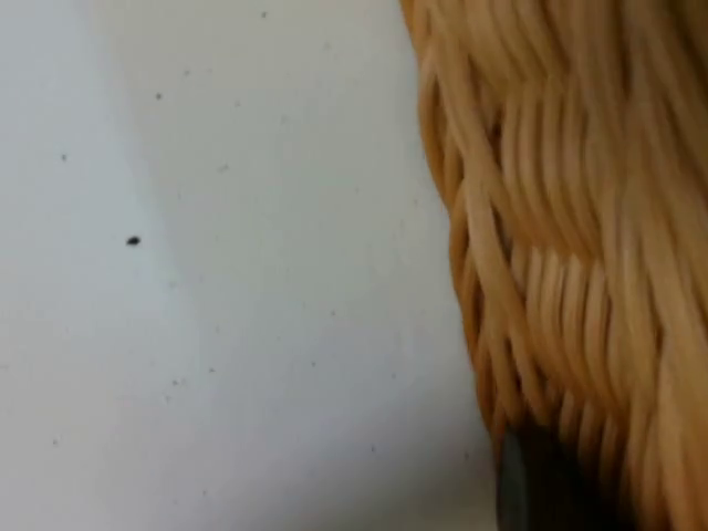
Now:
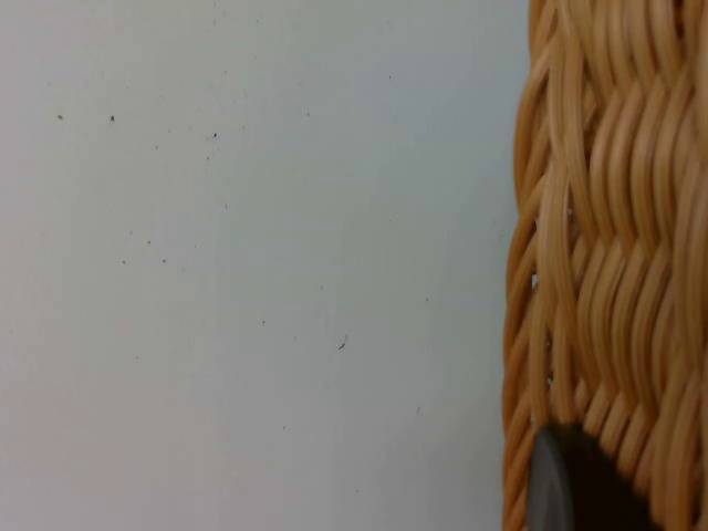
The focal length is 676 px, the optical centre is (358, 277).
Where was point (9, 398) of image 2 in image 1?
out of view
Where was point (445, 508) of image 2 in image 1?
out of view
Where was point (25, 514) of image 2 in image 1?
out of view
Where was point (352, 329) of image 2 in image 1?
out of view
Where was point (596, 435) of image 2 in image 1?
on the gripper
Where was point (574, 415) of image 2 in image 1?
moved
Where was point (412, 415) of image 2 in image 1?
out of view
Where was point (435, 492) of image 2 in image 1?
out of view
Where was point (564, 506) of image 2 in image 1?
on the gripper
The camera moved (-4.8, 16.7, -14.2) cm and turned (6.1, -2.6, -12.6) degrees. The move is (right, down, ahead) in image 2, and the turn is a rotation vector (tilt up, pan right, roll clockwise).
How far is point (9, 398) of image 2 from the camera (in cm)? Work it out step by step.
Same point in image 1: out of view, so can't triangulate
Estimated depth ≈ 20.8 cm
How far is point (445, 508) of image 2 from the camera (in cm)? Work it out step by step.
Same point in image 1: out of view, so can't triangulate
Estimated depth ≈ 29.5 cm
